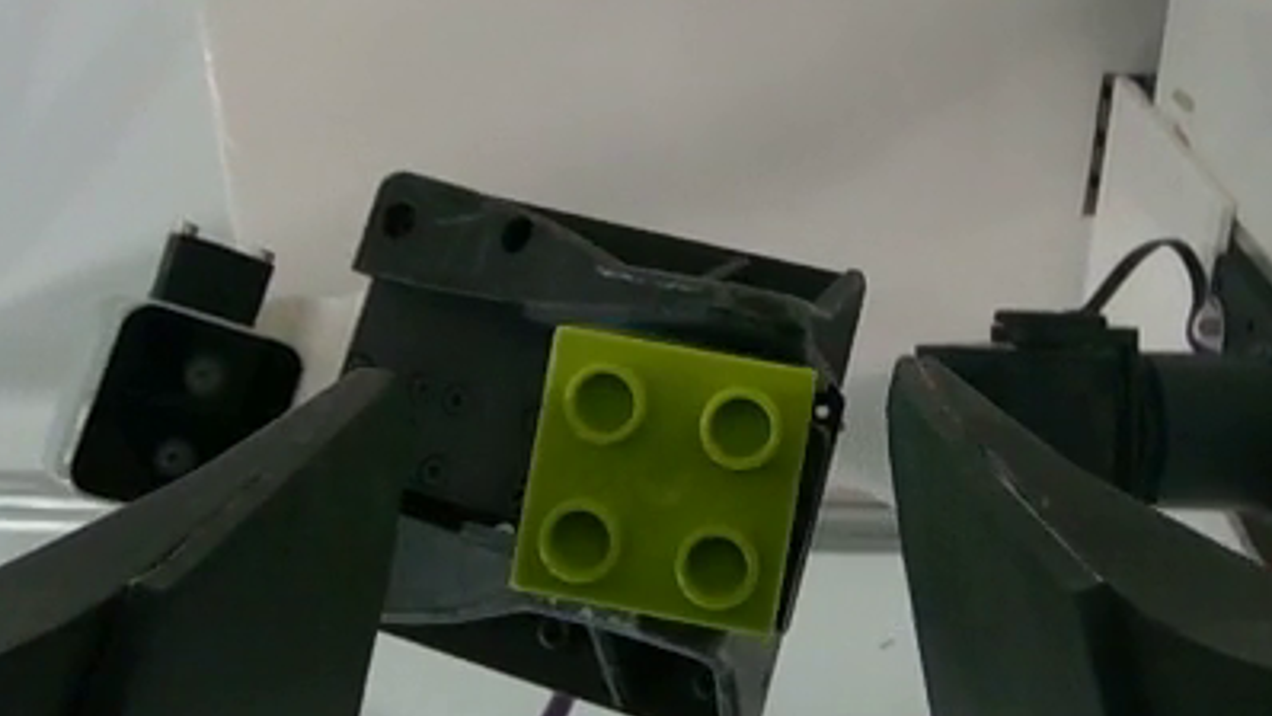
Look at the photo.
1. How much jaw opening does the lime green lego near (666,468) require? Use a full sentence.
To grasp the lime green lego near (666,468), the gripper must open about 3.1 centimetres.
2. From this vantage point, how far off is the lime green lego near (666,468)? Use a full sentence.
Looking through the camera, the lime green lego near (666,468) is about 14.7 centimetres away.
